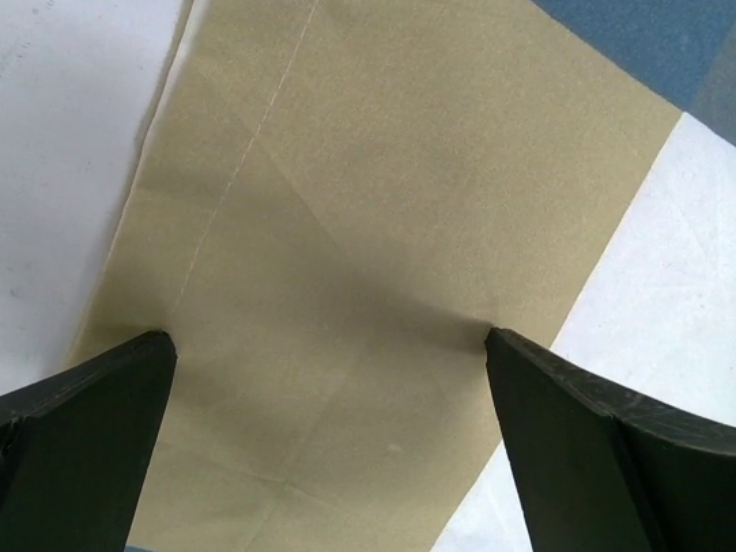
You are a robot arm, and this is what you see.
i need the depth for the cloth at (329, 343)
6.2 in

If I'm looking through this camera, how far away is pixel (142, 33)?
4.7 in

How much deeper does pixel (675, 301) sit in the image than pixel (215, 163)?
1.4 in

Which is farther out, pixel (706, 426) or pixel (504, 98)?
Pixel (504, 98)

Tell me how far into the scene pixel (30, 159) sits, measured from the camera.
4.9 in

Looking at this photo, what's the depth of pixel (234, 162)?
5.2 in

